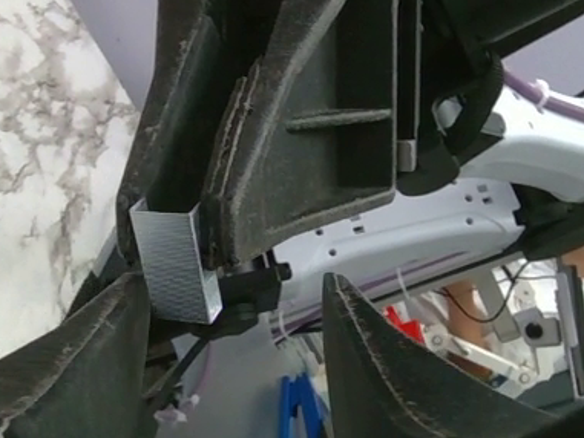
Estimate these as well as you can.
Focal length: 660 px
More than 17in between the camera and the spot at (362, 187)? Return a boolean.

False

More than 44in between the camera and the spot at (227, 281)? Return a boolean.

False

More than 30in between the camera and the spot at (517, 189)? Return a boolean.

False

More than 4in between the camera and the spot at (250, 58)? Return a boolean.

True

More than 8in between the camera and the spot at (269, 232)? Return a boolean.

False

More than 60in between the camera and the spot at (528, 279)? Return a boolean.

False

